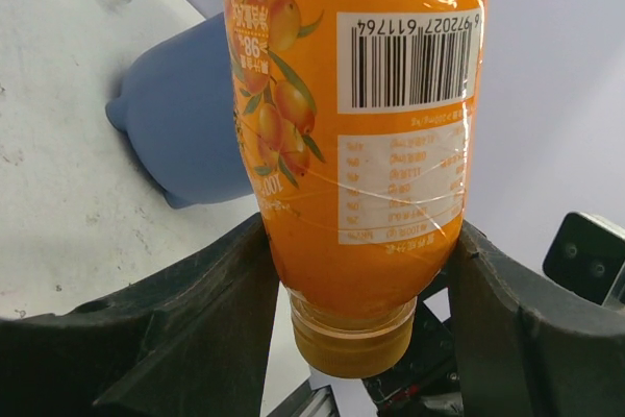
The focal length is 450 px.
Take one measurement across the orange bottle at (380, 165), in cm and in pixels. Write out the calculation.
Physical size: about 5.5 cm
Edge pixels: (245, 162), (469, 168)
Size in the image = sqrt((469 - 245)^2 + (168 - 162)^2) = 224 px
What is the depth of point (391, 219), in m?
0.103
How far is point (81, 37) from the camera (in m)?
0.483
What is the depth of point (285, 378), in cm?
68.0
